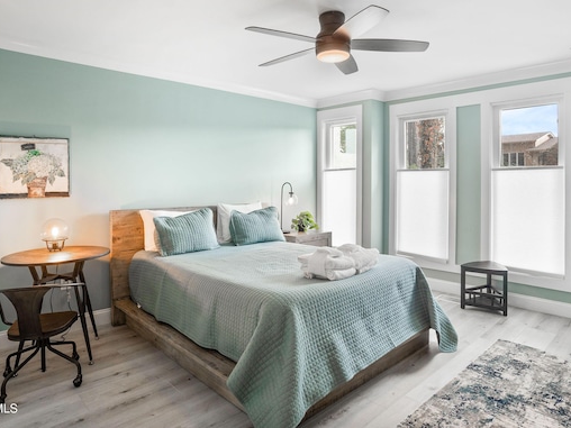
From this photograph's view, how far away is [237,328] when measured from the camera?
244 centimetres

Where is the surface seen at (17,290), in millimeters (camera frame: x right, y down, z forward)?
(-1592, 454, 2394)

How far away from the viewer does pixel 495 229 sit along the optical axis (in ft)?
14.5

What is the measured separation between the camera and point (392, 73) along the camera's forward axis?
434 centimetres

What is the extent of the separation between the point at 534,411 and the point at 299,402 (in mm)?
1466

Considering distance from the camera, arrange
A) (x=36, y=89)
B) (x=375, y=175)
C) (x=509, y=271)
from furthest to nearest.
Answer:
(x=375, y=175), (x=509, y=271), (x=36, y=89)

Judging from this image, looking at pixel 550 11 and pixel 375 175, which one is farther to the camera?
pixel 375 175

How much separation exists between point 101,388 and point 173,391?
503 millimetres

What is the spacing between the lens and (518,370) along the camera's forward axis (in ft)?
9.28

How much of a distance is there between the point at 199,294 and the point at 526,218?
139 inches

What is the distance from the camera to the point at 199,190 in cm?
460

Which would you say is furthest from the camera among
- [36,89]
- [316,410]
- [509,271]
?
[509,271]

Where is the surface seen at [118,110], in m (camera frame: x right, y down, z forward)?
(-1.65, -1.03, 3.96)

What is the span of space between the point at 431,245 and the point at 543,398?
2630mm

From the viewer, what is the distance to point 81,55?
145 inches

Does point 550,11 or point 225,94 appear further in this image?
point 225,94

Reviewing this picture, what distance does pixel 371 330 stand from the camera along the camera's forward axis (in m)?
2.65

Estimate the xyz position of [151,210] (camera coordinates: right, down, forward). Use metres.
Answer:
(-1.36, -0.04, 4.05)

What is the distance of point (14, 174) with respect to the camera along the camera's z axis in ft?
11.1

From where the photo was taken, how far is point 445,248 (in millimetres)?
4841

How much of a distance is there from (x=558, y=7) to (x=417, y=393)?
2797 mm

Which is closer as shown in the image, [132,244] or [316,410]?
[316,410]

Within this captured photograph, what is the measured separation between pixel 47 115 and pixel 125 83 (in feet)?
2.60
